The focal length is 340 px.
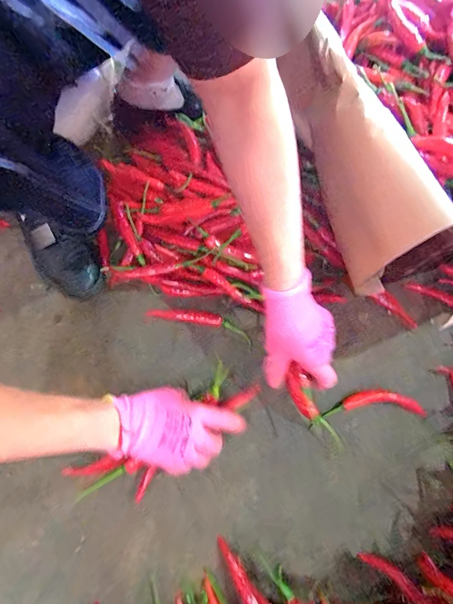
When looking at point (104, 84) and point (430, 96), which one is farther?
point (104, 84)

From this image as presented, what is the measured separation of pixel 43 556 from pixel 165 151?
1.990 feet

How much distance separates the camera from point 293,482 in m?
0.46

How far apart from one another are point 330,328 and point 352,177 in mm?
186

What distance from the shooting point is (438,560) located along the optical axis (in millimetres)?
395

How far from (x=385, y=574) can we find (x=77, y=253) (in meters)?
0.59

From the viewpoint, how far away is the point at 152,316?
534 mm

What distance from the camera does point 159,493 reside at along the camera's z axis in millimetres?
464

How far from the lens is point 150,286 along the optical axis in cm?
54.3

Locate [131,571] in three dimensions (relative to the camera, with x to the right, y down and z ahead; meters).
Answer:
(-0.118, 0.336, 0.429)

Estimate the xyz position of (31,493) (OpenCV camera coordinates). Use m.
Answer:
(-0.262, 0.257, 0.463)

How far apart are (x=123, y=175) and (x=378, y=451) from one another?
1.909 feet

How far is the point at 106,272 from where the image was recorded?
1.783 ft

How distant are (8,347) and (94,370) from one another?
0.13 metres

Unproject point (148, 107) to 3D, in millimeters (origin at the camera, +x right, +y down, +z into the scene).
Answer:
(-134, -338, 597)

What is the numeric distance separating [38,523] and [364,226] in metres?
0.56

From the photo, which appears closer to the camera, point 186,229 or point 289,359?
point 289,359

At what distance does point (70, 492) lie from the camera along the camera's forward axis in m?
0.46

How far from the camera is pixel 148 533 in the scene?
0.45 meters

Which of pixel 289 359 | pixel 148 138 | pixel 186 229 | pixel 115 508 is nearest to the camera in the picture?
pixel 289 359

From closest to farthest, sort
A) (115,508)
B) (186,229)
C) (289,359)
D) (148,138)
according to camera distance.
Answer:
(289,359) < (115,508) < (186,229) < (148,138)

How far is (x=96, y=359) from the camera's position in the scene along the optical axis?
0.52m
